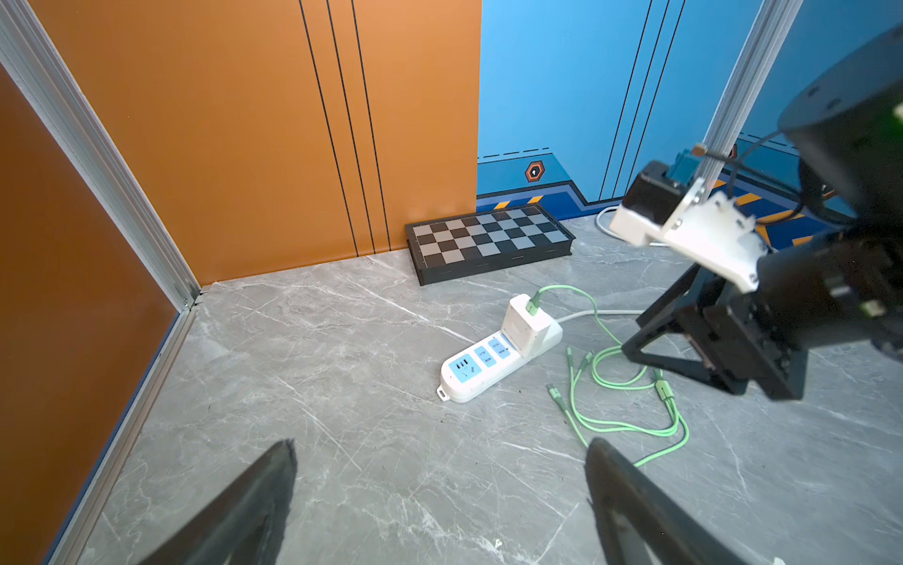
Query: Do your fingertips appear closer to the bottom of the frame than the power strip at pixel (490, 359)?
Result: Yes.
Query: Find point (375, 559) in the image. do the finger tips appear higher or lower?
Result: In the image, the finger tips appear higher than point (375, 559).
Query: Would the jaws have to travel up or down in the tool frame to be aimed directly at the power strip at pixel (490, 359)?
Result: It's down in the gripper's frame.
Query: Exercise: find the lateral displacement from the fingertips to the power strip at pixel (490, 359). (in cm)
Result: It's 6 cm right.
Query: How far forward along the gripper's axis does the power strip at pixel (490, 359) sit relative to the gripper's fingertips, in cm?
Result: Close to 27 cm.
